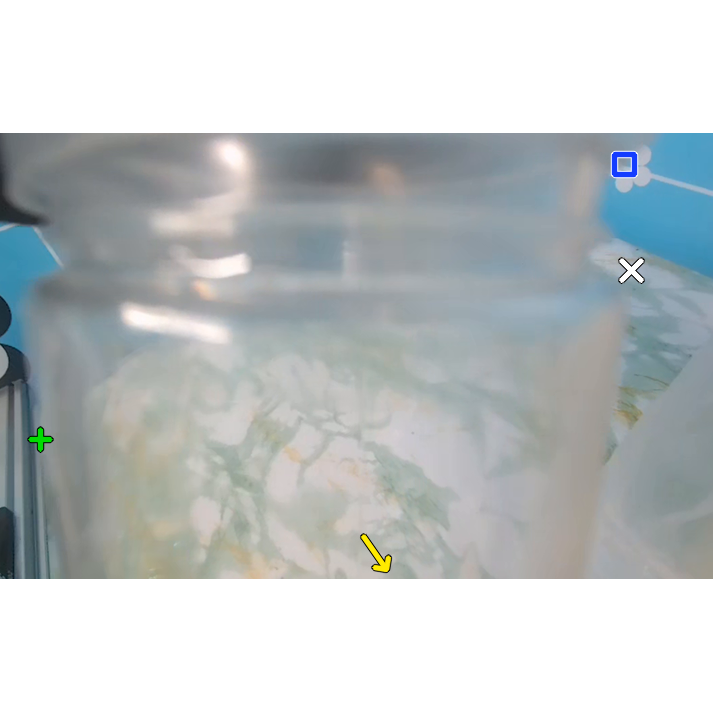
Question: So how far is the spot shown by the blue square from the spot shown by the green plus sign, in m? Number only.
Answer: 0.729

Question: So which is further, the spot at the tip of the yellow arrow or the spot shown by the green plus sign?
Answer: spot shown by the green plus sign

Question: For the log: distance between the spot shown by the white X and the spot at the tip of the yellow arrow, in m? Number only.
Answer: 0.427

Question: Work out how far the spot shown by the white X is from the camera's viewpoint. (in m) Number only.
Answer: 0.552

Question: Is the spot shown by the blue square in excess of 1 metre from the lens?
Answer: No

